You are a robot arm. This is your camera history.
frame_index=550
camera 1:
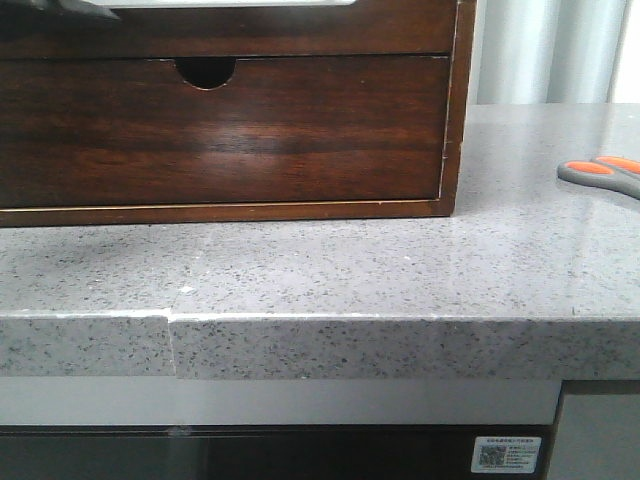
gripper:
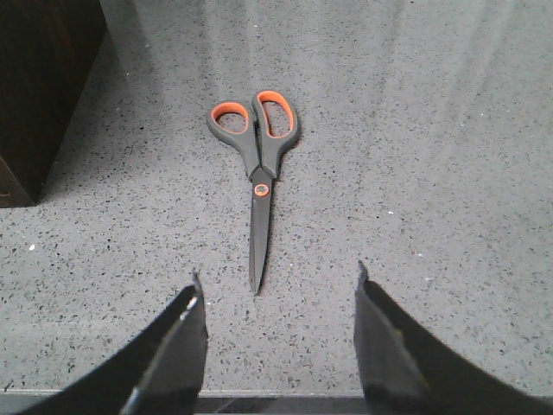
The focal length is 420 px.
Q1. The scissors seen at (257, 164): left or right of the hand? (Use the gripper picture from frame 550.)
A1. Left.

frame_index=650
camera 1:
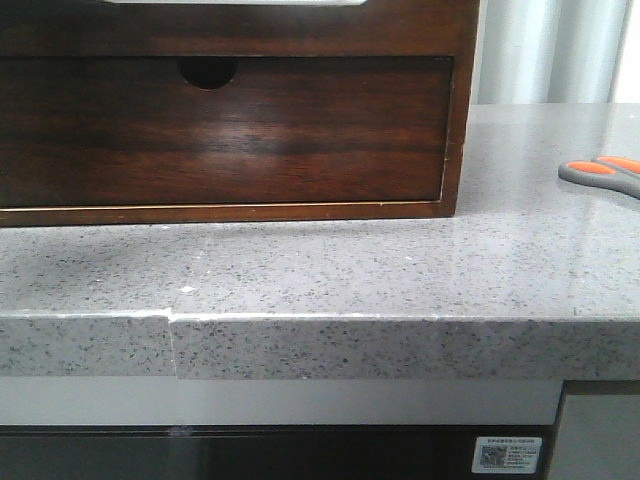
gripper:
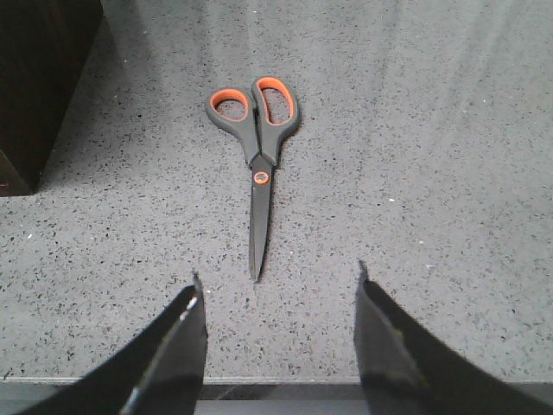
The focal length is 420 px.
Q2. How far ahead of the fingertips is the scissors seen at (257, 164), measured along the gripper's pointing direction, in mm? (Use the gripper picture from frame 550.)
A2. About 218 mm.

